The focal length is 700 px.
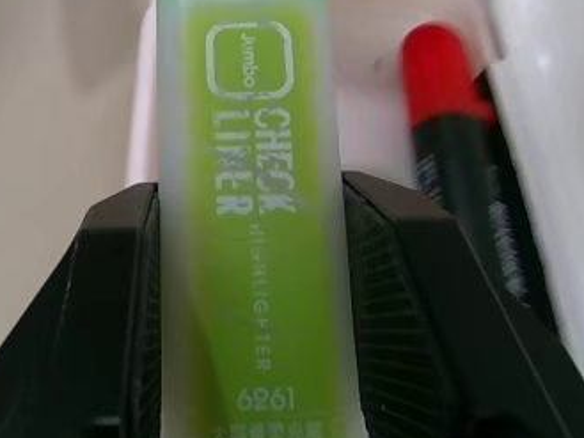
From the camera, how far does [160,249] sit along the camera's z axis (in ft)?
0.29

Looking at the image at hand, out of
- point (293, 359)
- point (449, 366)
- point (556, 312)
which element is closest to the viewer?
point (449, 366)

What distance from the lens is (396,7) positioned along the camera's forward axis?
0.615ft

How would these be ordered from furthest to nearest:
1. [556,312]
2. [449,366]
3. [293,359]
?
[556,312] → [293,359] → [449,366]

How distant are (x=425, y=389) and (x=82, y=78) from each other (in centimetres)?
12.2

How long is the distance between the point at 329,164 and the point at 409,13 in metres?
0.11

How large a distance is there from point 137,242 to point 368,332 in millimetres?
28

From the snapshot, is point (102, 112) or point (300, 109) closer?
point (300, 109)

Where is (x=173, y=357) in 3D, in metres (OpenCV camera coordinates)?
(-0.015, 0.017, 0.086)

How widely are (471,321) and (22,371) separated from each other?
4.1 centimetres

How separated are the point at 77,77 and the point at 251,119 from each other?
8.6cm

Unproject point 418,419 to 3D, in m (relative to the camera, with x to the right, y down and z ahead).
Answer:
(0.011, 0.018, 0.069)

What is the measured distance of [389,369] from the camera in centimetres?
7.6

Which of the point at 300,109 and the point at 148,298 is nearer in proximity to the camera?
the point at 148,298

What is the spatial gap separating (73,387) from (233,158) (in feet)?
0.12

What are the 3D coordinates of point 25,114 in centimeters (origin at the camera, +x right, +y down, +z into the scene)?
(-6.0, -2.4, 15.2)

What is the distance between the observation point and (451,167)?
0.16 meters

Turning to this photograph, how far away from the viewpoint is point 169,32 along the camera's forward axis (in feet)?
0.30

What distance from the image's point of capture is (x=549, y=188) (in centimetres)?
15.2

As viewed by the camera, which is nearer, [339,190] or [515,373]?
[515,373]

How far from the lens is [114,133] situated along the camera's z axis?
0.507 ft

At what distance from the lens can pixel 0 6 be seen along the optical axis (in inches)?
6.54

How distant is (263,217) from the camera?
89 millimetres
